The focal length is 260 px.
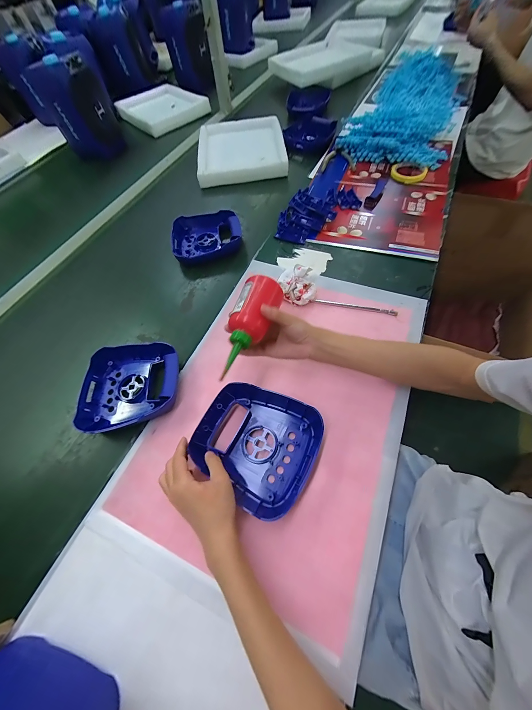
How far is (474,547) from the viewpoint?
1.240ft

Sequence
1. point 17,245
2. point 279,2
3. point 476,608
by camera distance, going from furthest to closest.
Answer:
1. point 279,2
2. point 17,245
3. point 476,608

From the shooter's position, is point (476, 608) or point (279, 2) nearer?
point (476, 608)

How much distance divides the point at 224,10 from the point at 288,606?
226.3cm

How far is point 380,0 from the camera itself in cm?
132.1

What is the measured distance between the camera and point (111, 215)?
2.875ft

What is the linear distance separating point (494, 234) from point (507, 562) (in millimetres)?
1110

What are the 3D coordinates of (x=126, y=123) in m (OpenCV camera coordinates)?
(-0.611, -1.017, 1.123)

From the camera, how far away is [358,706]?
1.123ft

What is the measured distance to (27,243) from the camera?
1120mm

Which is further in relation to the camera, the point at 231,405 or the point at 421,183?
the point at 421,183

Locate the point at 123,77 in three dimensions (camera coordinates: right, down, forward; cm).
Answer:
(-69.0, -134.6, 123.9)

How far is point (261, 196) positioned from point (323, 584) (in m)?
0.949

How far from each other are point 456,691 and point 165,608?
0.405m

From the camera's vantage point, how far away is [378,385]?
1.414 feet

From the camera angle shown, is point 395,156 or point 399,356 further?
point 395,156

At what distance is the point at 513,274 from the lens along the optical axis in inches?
41.99

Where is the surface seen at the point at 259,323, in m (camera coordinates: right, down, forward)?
(-0.010, -0.046, 0.368)

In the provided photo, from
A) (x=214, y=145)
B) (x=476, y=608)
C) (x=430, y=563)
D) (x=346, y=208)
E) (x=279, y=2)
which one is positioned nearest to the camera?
(x=476, y=608)

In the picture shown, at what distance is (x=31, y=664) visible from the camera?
28.0 cm

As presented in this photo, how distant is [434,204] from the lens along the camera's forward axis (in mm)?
683

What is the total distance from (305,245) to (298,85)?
0.851m

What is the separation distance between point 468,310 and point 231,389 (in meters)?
1.333
